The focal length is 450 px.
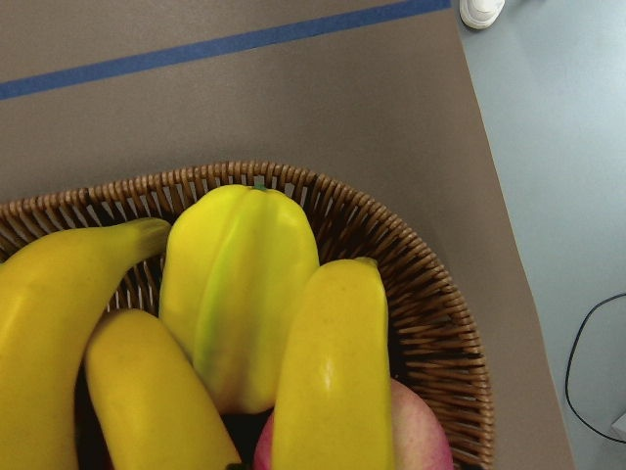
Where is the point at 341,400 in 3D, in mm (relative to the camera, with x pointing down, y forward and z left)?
(51, 136, -9)

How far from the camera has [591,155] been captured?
1129mm

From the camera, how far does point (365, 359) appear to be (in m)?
0.14

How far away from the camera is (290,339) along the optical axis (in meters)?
0.16

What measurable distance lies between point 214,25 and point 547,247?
3.509 ft

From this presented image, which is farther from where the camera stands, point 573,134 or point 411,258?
point 573,134

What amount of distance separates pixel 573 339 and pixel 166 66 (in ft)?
3.77

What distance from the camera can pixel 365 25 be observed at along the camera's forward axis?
0.26 m

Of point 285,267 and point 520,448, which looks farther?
point 520,448

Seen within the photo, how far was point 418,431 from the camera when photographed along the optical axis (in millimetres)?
170

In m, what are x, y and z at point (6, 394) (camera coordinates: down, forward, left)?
(0.050, 0.141, 0.096)

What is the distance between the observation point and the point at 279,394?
0.15 m

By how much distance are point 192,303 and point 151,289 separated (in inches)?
2.75

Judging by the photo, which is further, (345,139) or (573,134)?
(573,134)

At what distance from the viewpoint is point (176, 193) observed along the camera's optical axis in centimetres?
21.3

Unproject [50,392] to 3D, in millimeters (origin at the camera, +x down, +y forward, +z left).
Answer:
(53, 150, 87)

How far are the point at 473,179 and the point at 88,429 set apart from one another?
22.2cm

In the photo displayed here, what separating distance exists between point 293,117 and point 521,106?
3.498ft

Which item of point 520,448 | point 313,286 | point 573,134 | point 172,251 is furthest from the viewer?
point 573,134

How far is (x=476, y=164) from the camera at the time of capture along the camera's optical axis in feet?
0.84

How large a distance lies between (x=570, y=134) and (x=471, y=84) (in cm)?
104.8

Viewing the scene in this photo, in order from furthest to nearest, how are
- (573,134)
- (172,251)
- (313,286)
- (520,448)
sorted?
1. (573,134)
2. (520,448)
3. (172,251)
4. (313,286)

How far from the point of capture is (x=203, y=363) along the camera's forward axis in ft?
0.58
